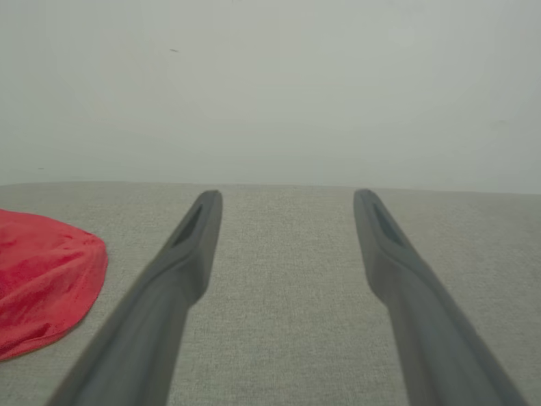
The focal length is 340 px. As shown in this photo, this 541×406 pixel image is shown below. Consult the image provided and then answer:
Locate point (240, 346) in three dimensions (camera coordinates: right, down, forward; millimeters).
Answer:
(-21, 102, 249)

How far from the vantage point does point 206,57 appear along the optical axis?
1.843 feet

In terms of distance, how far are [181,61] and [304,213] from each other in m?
0.35

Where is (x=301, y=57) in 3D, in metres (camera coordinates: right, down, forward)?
(0.053, -0.254, 0.565)

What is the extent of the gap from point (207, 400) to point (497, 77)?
0.71 metres

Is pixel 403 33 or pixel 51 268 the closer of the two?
pixel 51 268

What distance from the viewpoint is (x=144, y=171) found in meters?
0.66

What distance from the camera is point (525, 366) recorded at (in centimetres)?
23.6

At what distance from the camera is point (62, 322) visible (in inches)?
10.18

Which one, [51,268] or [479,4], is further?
[479,4]

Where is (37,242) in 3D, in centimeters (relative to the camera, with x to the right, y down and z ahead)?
(-22.3, 3.8, 33.8)

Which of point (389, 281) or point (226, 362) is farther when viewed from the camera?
point (226, 362)

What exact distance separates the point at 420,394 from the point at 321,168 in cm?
62.6

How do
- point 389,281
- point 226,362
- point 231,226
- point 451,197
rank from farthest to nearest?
point 451,197 > point 231,226 > point 226,362 > point 389,281

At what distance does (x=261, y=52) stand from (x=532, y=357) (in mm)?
539

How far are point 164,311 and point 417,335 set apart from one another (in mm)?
49

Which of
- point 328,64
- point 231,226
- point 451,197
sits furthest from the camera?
point 328,64

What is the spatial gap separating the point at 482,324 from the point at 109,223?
375mm

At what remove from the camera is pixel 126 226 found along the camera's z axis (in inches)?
14.76

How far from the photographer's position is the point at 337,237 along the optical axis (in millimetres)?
366

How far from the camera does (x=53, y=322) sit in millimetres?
257

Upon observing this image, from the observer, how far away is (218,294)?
0.956ft

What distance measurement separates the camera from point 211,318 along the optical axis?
0.27 m
